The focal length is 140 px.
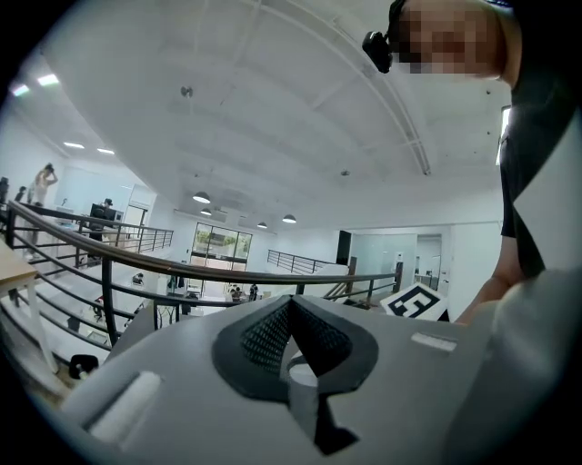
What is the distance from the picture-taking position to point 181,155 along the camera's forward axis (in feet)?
11.30

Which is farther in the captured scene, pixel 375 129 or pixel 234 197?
pixel 234 197

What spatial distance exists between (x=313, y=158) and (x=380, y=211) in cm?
237.9

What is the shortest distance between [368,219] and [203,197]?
15.765ft

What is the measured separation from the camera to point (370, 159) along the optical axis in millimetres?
2847

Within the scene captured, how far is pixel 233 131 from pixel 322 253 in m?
4.81

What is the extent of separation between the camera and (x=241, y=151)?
11.043 ft

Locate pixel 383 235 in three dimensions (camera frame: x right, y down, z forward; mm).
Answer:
(3554, 242, 4675)

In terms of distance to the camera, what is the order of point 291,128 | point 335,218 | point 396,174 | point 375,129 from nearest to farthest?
point 375,129, point 291,128, point 396,174, point 335,218

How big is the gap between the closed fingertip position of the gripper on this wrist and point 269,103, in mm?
2978

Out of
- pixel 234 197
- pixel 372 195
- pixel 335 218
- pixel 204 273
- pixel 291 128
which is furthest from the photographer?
pixel 234 197

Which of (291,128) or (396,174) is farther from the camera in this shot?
(396,174)

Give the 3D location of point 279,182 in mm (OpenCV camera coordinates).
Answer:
(-391, -1696, 4737)

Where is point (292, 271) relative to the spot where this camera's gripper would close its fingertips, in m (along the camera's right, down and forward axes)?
(0.067, 1.713, 5.525)

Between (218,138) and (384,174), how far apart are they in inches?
177.74

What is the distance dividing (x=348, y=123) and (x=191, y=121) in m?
3.42

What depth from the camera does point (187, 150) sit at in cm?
323.9

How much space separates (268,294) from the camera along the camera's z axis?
17.191ft

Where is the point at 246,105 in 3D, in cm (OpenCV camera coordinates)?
(-82.3, -233.9, 199.7)

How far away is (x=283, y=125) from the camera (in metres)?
2.44

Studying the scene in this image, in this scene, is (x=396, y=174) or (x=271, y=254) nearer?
(x=396, y=174)

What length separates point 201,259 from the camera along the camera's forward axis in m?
5.82

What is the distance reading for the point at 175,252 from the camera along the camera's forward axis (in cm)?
519.0

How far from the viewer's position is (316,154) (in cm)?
316.6

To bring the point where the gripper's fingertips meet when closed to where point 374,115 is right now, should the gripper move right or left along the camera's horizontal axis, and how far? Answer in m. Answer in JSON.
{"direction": "right", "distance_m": 1.433}

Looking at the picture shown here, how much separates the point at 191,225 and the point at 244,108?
5.76 metres

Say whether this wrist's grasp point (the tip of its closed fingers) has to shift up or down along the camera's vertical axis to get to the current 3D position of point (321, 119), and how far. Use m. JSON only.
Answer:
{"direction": "up", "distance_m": 2.130}
